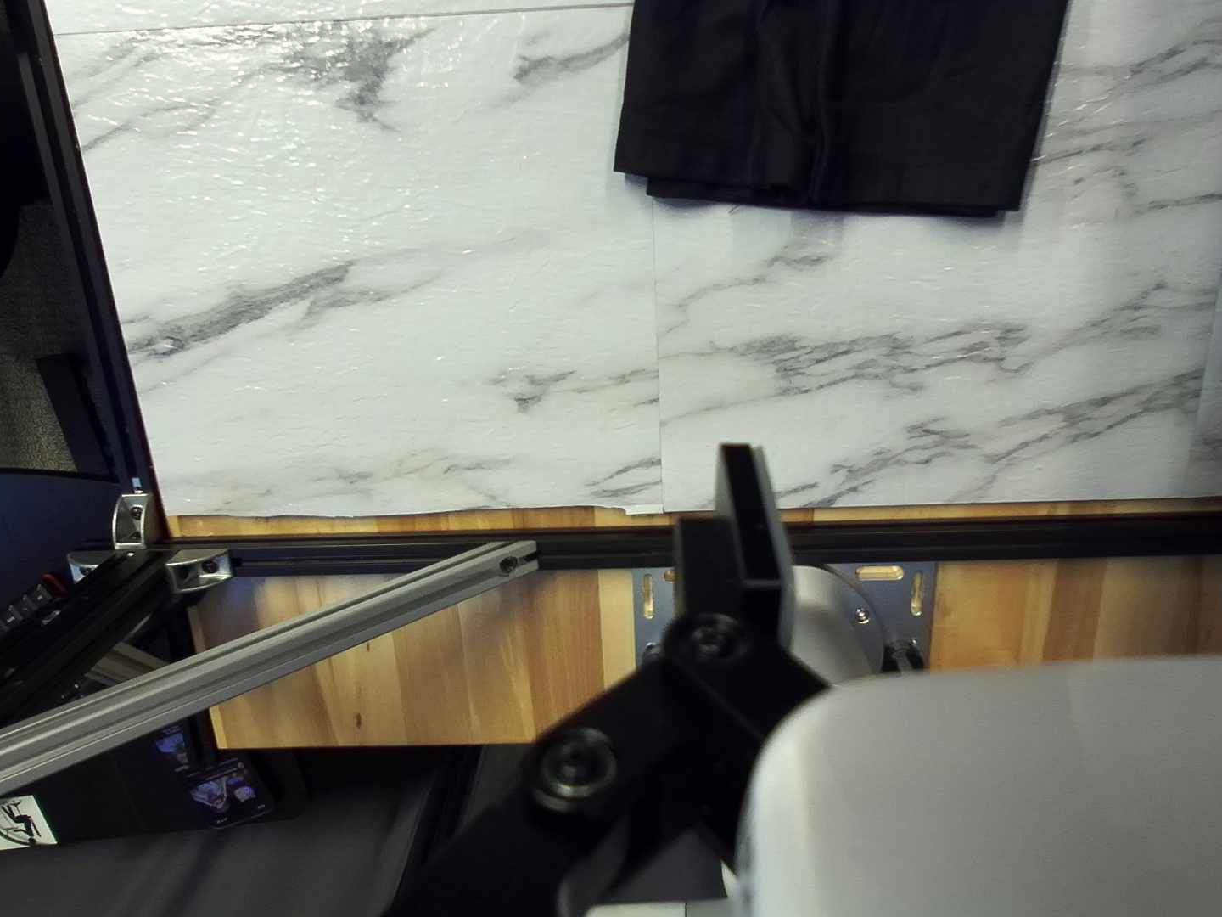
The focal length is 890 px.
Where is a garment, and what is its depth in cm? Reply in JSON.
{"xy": [808, 103], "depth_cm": 44.8}
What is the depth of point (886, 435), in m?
0.520
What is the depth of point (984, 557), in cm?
54.1
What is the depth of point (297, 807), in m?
0.999
